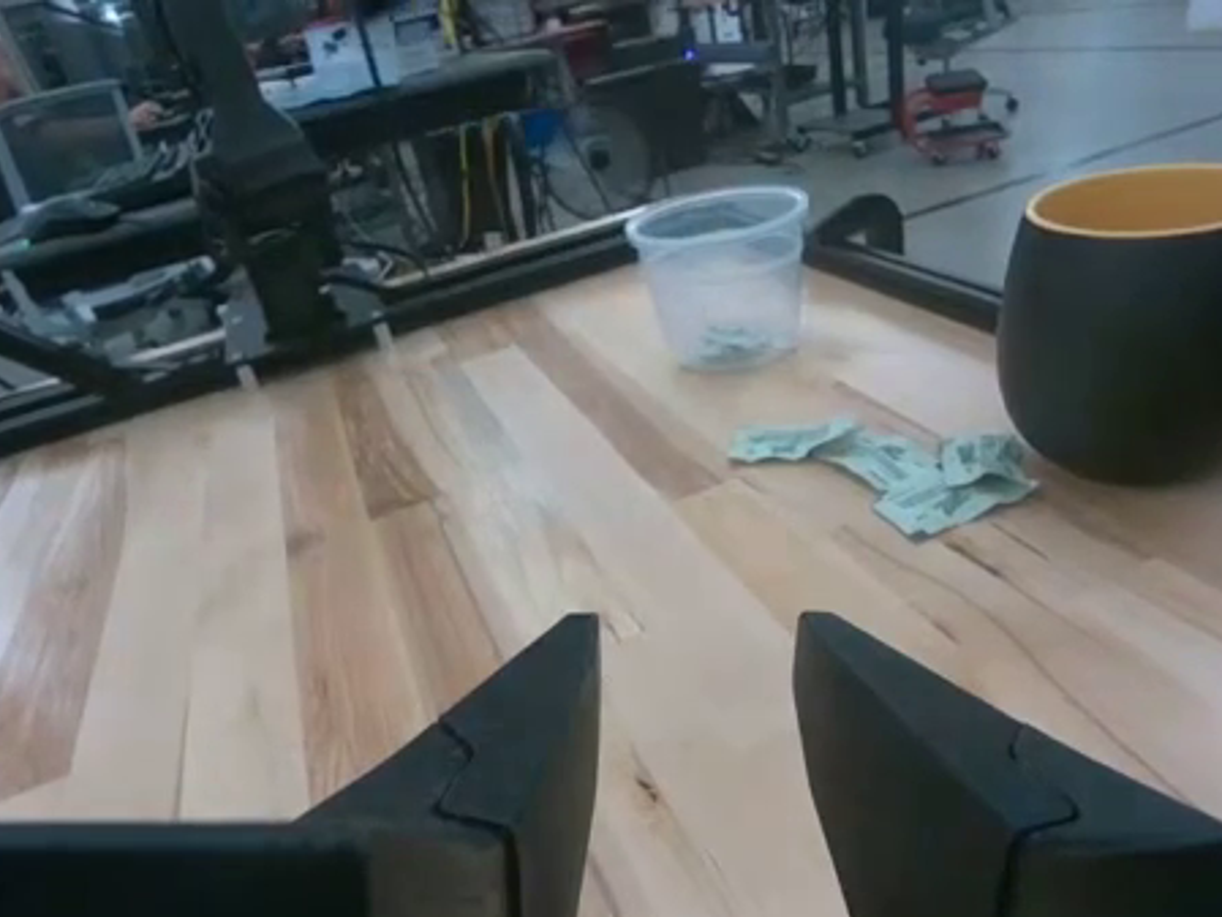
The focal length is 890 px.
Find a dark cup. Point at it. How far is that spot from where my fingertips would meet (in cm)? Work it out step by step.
Where the fingertips would meet: pixel (701, 645), depth ≈ 10.9 cm
Dark cup: pixel (1152, 317), depth ≈ 30.3 cm
Forward = object depth − fingertip depth = 30.3 − 10.9 = 19.4 cm
Right of the fingertips ≈ 17.5 cm
Down from the fingertips ≈ -8.0 cm
Straight-line distance = √(forward² + right² + down²) = √(19.4² + 17.5² + (-8.0)²) = 27.3 cm
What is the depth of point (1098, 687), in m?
0.27
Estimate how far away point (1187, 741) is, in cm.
25.0
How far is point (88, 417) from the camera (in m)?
0.66
